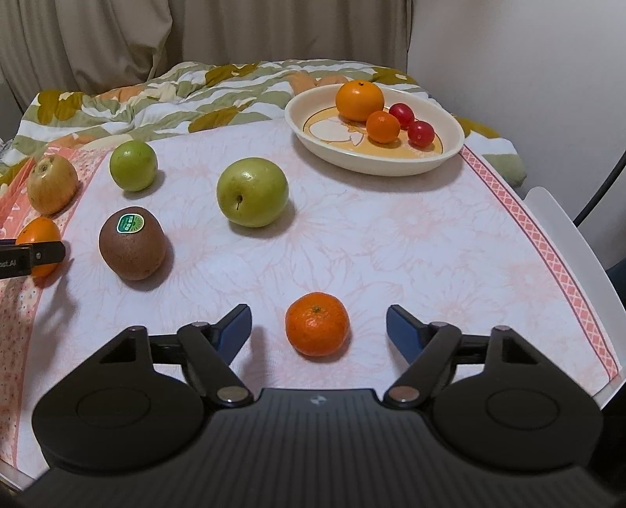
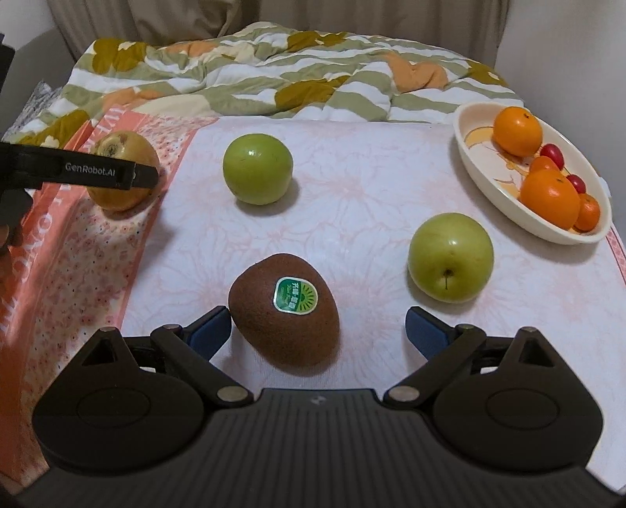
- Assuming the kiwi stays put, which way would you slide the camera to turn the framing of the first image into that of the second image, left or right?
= left
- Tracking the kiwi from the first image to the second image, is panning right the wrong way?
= no
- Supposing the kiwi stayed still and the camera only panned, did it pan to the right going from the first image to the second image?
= no
